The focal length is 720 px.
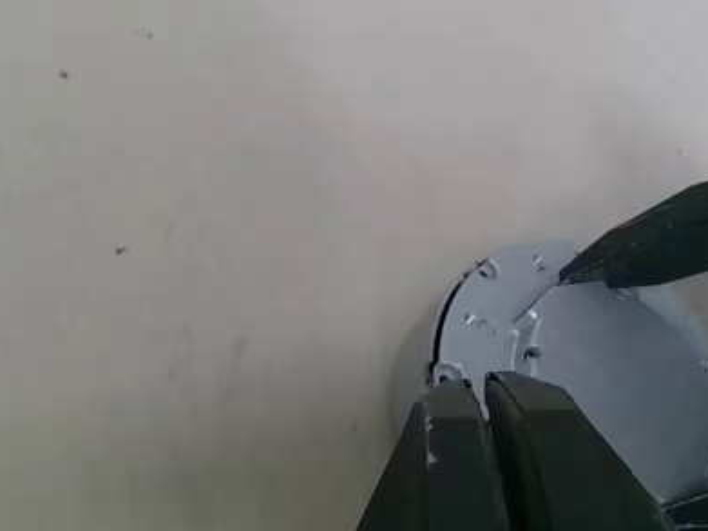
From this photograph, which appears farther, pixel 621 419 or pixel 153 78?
pixel 153 78

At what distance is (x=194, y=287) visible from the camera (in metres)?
0.18

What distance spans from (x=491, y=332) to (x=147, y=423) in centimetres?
8.1

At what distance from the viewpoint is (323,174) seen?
0.693 ft

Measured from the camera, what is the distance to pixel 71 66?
197 millimetres

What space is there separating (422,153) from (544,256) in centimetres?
7.0

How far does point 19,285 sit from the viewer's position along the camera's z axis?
6.56 inches

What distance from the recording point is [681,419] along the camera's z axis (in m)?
0.17

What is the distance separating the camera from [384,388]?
18.8 cm

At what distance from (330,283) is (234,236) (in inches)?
1.11

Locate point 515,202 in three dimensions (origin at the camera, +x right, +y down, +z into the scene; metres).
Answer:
(0.053, -0.021, 0.236)

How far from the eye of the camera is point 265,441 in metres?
0.17

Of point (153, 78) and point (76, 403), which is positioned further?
point (153, 78)

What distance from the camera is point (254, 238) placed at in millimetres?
194

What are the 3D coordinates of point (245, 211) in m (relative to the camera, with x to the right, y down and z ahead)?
(-0.029, -0.014, 0.196)

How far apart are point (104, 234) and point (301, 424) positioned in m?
0.07

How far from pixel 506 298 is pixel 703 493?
6.3cm

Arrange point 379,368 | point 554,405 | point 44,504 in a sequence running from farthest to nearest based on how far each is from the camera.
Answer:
point 379,368 > point 44,504 > point 554,405

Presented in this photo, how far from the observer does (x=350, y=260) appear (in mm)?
202

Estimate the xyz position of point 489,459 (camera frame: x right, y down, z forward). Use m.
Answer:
(0.014, 0.020, 0.073)

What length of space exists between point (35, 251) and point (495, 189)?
138 millimetres

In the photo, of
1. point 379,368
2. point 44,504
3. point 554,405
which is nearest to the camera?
point 554,405
